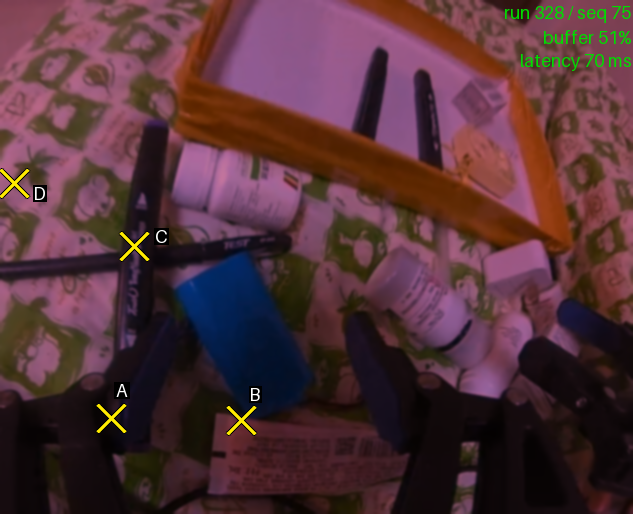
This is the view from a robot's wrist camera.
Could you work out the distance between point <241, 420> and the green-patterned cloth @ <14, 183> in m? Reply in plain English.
I get 0.158 metres.

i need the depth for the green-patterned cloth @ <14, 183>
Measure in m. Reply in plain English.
0.103 metres, roughly.

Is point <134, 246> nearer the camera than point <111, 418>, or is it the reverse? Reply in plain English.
Point <111, 418> is nearer the lens.

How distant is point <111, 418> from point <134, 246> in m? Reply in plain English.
About 0.071 metres apart.

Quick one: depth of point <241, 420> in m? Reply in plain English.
Around 0.120 metres.

